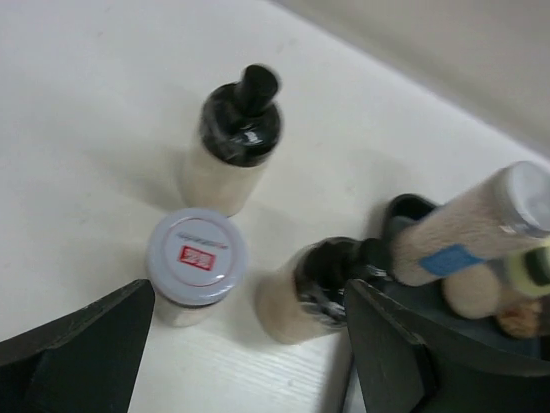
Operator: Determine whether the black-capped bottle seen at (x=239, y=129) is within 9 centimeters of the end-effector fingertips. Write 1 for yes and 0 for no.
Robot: 0
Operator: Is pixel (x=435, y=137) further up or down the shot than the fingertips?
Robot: up
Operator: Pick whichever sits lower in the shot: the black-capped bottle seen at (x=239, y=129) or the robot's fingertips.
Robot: the robot's fingertips
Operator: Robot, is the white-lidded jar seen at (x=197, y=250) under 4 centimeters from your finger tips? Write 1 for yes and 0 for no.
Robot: 0
